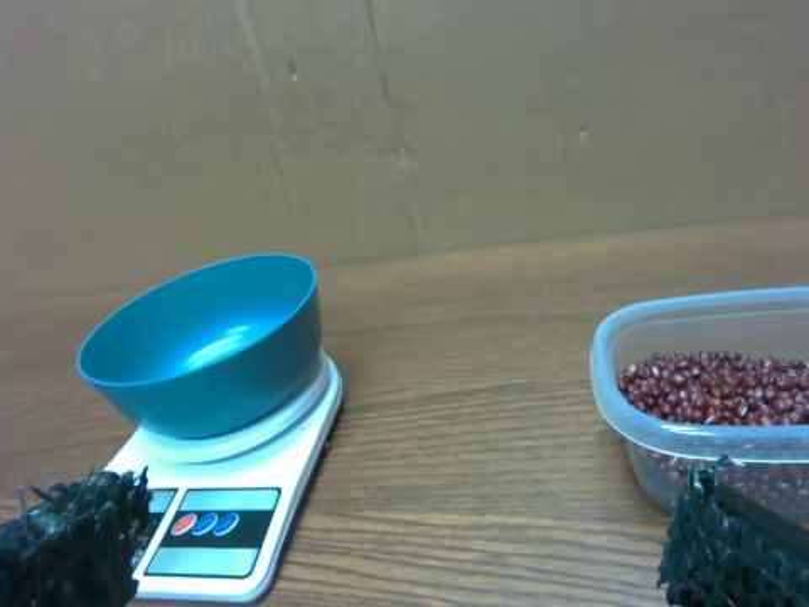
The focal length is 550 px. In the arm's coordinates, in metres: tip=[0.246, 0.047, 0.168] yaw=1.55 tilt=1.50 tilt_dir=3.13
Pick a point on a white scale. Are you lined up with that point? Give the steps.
White scale: pixel (228, 481)
Going straight down, the gripper lands: below the picture
Offset right in the picture ≈ -0.152 m
Offset up in the picture ≈ 0.177 m
Picture right, in the arm's axes = (cos(yaw), sin(yaw)) = (cos(1.55), sin(1.55)) = (0.021, 1.000)
Picture up, in the arm's axes = (-sin(yaw), cos(yaw)) = (-1.000, 0.021)
Move = offset right · picture right + offset up · picture up = -0.152 · (0.021, 1.000) + 0.177 · (-1.000, 0.021) = (-0.180, -0.148) m
Target = tip + move = (0.246, 0.047) + (-0.180, -0.148) = (0.066, -0.101) m
Length of the move = √((-0.180)² + (-0.148)²) = 0.233 m
Lined up (within 0.02 m)? 0.233 ≥ 0.02, so no
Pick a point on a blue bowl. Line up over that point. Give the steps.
Blue bowl: pixel (243, 312)
Going straight down, the gripper lands: below the picture
Offset right in the picture ≈ -0.170 m
Offset up in the picture ≈ 0.324 m
Picture right, in the arm's axes = (cos(yaw), sin(yaw)) = (cos(1.55), sin(1.55)) = (0.021, 1.000)
Picture up, in the arm's axes = (-sin(yaw), cos(yaw)) = (-1.000, 0.021)
Move = offset right · picture right + offset up · picture up = -0.170 · (0.021, 1.000) + 0.324 · (-1.000, 0.021) = (-0.328, -0.163) m
Target = tip + move = (0.246, 0.047) + (-0.328, -0.163) = (-0.082, -0.116) m
Length of the move = √((-0.328)² + (-0.163)²) = 0.366 m
Already lined up (within 0.02 m)? 0.366 ≥ 0.02, so no
